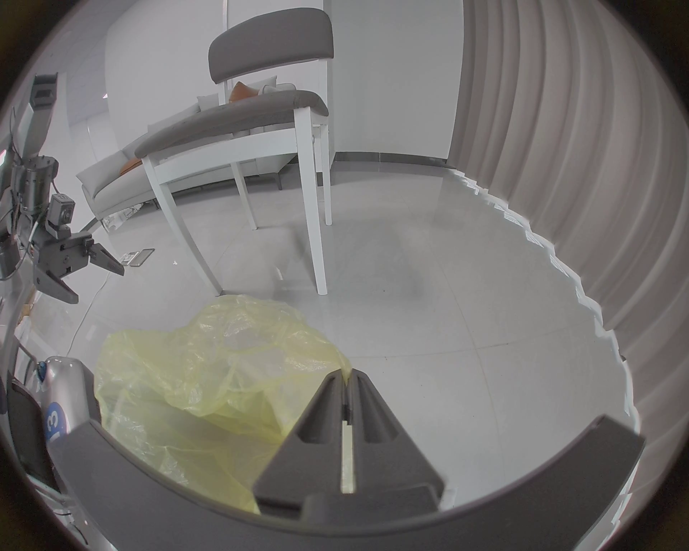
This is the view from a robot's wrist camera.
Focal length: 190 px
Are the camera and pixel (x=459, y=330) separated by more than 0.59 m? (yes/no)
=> no
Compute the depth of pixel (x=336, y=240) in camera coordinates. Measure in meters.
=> 0.684 m
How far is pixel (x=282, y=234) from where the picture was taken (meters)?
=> 0.728 m
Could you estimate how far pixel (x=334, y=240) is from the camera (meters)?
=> 0.688 m
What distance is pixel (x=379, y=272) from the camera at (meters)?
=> 0.563 m
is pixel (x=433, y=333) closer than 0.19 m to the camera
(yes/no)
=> no
